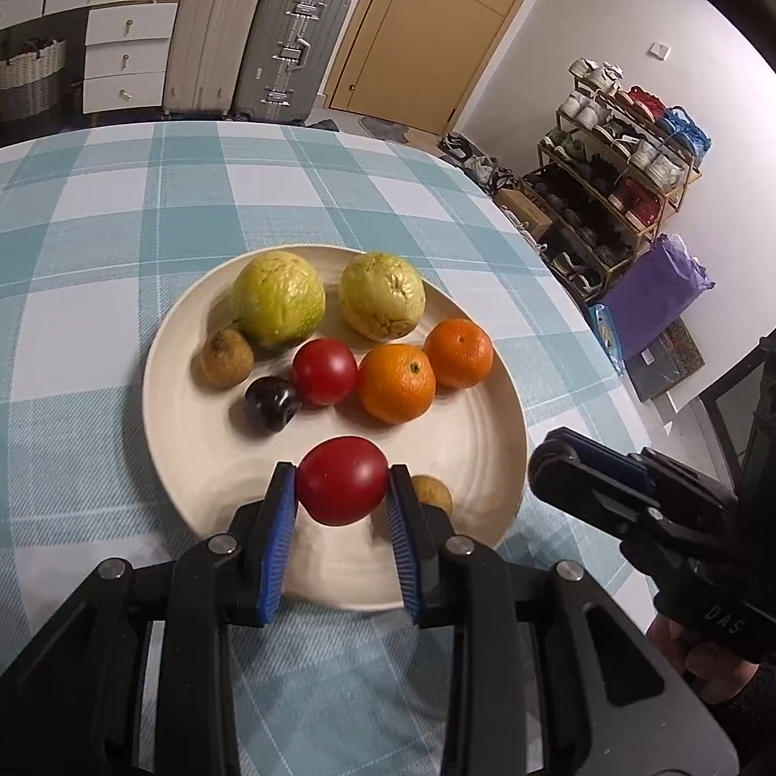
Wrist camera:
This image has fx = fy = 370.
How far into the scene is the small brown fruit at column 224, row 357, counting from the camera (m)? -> 0.158 metres
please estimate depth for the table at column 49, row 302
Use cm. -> 16.6 centimetres
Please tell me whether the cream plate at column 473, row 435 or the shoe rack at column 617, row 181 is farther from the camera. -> The shoe rack
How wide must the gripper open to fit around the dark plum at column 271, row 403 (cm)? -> 2.4 centimetres
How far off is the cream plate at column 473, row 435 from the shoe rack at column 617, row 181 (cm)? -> 160.1 centimetres
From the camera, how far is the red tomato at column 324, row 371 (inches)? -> 6.6 inches
